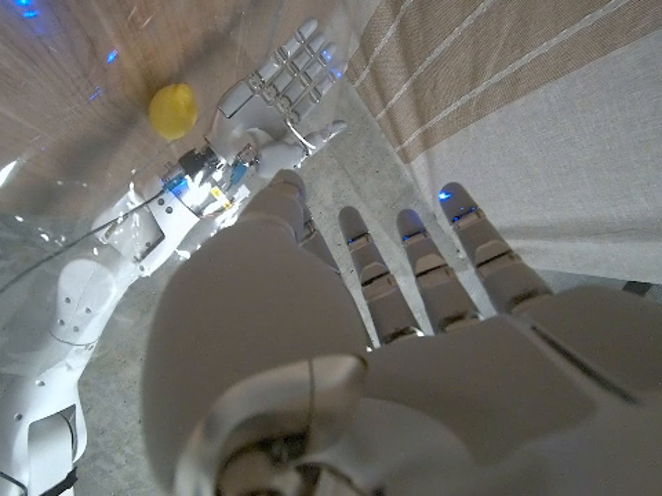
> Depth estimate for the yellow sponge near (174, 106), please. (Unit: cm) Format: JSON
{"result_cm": 39.5}
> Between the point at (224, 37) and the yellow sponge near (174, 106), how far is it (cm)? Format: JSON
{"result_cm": 12.1}
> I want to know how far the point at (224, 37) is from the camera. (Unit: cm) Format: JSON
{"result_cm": 43.3}
